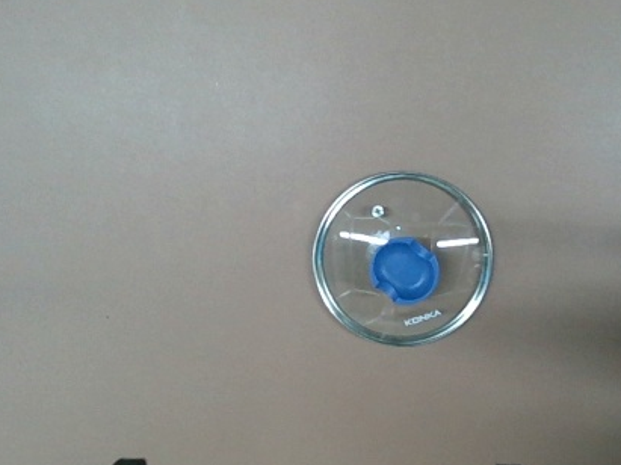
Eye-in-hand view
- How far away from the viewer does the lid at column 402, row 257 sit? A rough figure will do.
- 52 cm
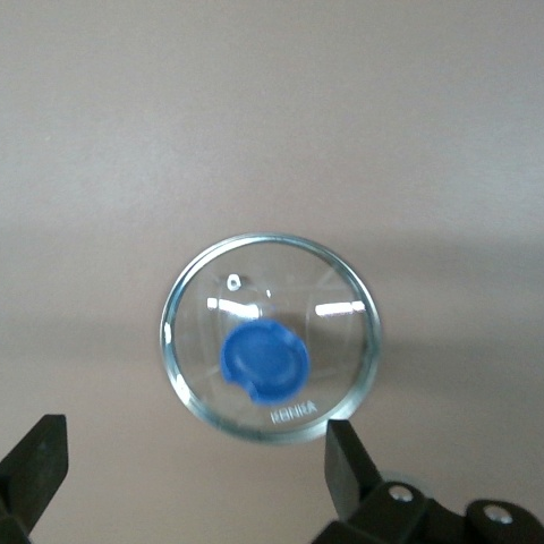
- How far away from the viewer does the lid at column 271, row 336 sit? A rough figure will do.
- 30 cm
